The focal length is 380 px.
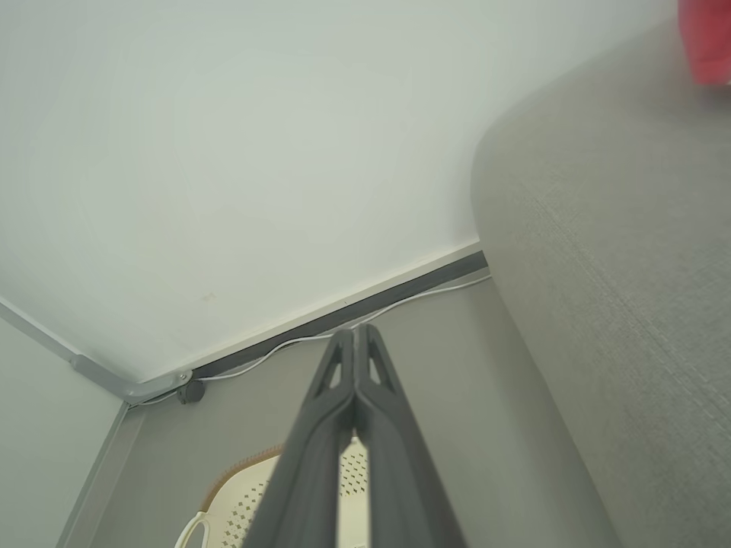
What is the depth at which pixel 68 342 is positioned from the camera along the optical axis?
879 mm

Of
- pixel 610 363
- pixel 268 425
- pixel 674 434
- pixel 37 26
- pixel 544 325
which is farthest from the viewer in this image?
pixel 268 425

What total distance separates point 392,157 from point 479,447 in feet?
1.62

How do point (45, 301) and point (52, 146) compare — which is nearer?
point (52, 146)

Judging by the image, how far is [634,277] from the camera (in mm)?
225

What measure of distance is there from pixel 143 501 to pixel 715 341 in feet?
3.26

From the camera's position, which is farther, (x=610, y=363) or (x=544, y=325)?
(x=544, y=325)

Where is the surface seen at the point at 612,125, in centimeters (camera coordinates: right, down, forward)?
(19.8, -11.9, 31.2)

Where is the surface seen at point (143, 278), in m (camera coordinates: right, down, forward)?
(-0.482, 0.008, 0.786)

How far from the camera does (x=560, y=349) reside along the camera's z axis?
11.71 inches

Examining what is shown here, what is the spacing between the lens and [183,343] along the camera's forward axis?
915mm

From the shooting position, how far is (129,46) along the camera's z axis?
0.54 metres

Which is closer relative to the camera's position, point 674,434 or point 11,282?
point 674,434

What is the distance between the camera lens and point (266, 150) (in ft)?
2.12

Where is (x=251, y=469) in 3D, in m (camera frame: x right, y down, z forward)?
(-0.163, 0.279, 0.503)

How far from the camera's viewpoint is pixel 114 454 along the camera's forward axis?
0.86 m

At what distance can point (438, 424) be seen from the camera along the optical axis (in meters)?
0.59

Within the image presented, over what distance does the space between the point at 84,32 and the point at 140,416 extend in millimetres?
896

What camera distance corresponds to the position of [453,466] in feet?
1.74

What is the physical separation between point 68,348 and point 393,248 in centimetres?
83.1

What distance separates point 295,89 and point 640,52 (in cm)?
43.7

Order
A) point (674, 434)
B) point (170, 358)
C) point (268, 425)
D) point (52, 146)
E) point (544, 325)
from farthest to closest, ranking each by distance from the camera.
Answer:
point (170, 358), point (268, 425), point (52, 146), point (544, 325), point (674, 434)

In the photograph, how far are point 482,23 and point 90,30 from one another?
55.7cm
